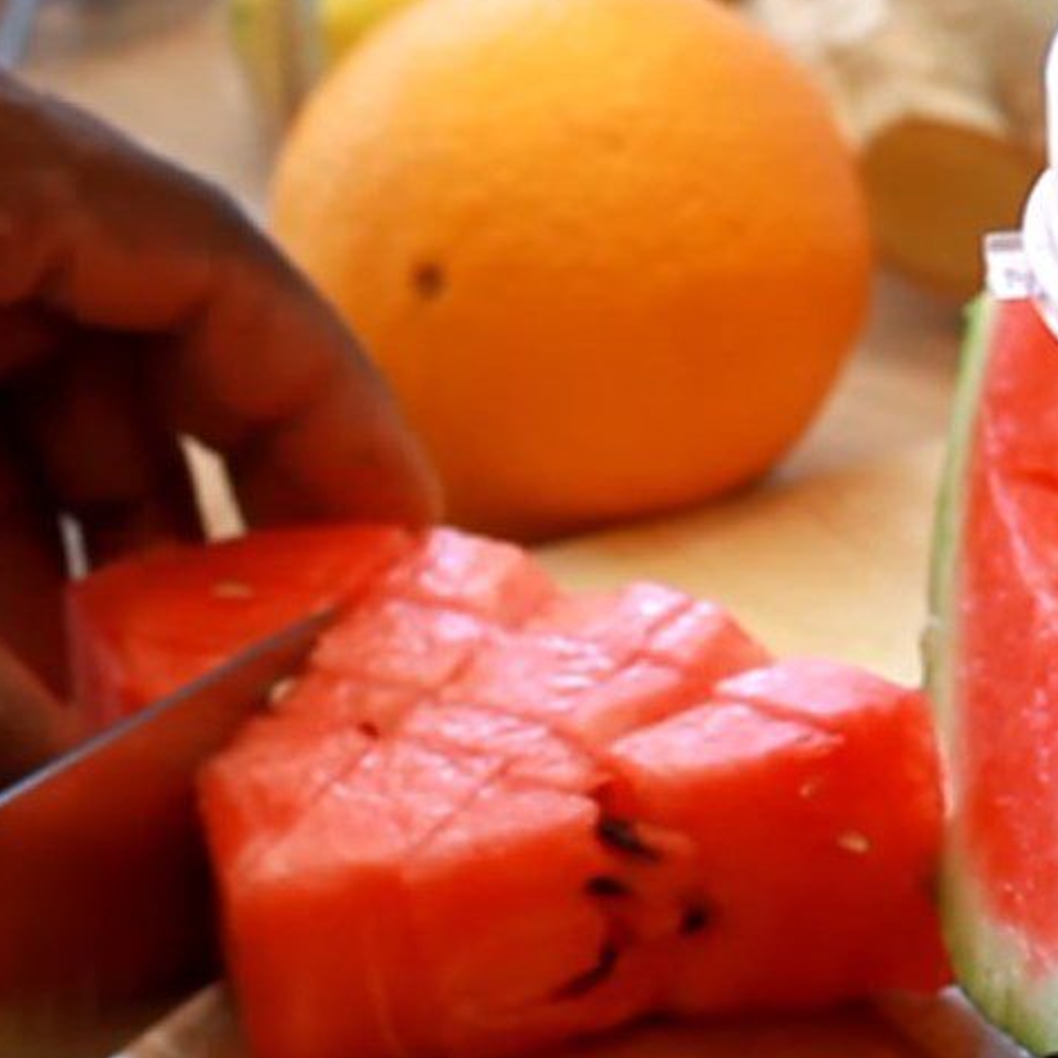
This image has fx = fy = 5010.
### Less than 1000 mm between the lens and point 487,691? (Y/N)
Y.

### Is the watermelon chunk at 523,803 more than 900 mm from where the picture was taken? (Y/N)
N.

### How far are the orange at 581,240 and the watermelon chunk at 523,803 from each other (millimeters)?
Approx. 138 mm.

